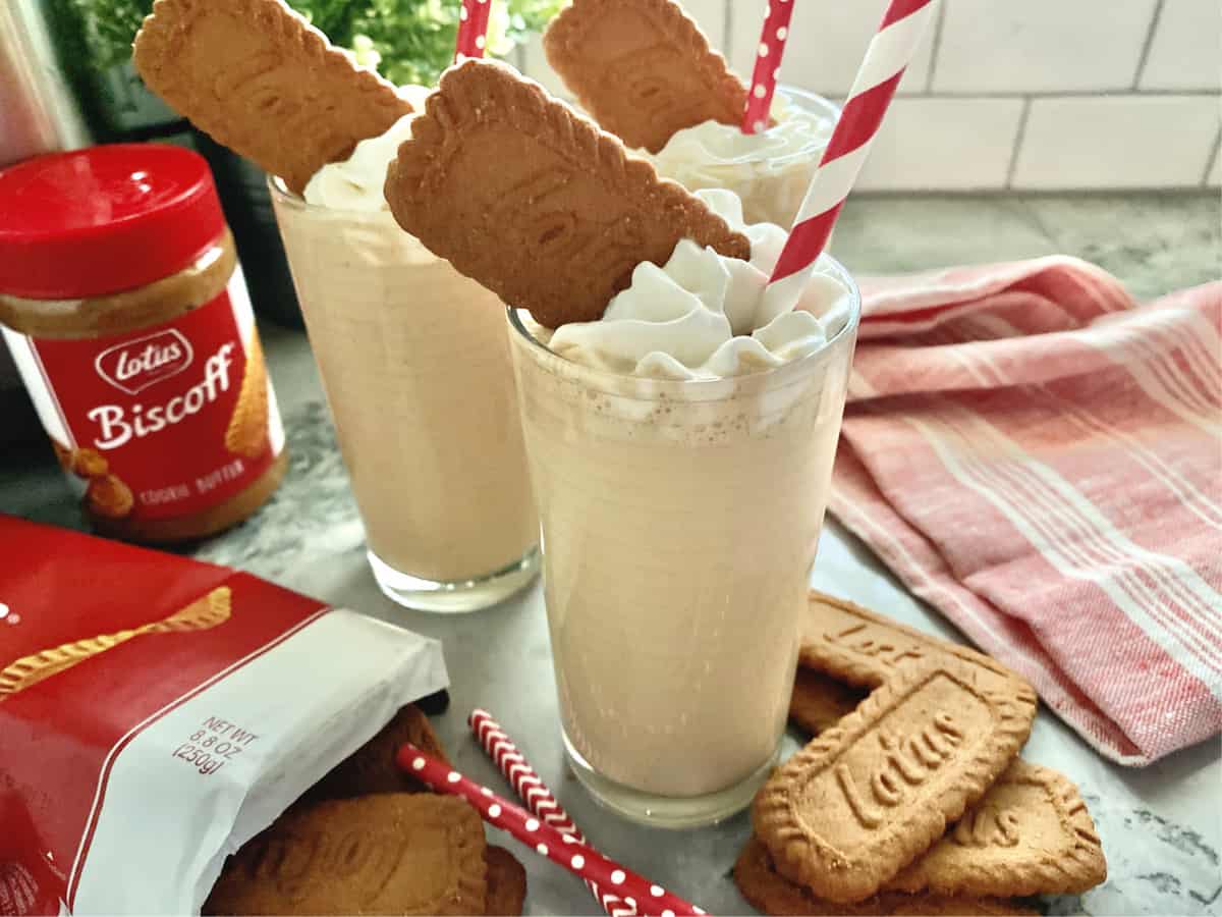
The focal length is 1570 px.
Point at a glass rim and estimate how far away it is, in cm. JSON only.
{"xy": [707, 384], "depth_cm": 31.0}
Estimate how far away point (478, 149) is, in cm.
31.0
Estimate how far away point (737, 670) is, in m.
0.361
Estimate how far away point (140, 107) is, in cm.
52.1
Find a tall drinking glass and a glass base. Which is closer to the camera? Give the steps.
Tall drinking glass: pixel (679, 564), depth ≈ 33.6 cm
Glass base: pixel (668, 805), depth ≈ 38.5 cm
Depths: 33.6 < 38.5
Closer to the camera: tall drinking glass
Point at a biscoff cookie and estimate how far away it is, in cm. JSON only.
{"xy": [537, 197], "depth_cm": 31.6}
